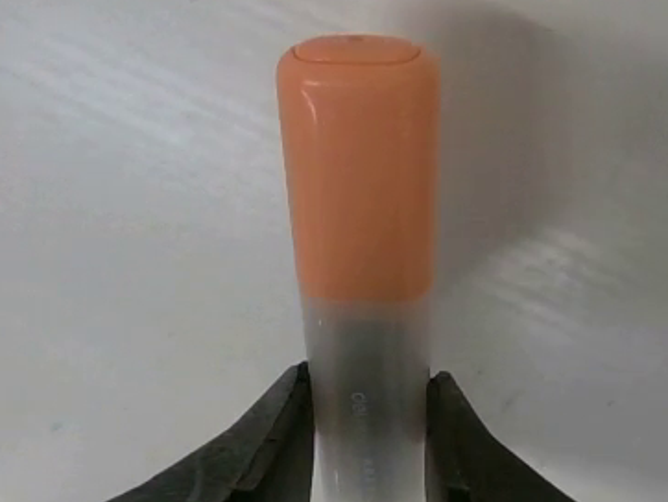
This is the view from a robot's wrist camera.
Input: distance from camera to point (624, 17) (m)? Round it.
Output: Approximately 0.12 metres.
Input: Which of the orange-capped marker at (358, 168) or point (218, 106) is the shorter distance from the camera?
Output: The orange-capped marker at (358, 168).
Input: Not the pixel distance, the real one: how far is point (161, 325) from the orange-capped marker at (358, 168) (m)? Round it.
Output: Approximately 0.09 metres.
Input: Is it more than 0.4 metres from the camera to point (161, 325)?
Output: No.
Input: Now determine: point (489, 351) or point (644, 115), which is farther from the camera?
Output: Point (489, 351).
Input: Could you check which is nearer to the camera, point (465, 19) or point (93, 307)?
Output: Point (465, 19).
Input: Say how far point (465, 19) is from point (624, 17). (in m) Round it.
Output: Approximately 0.03 metres.
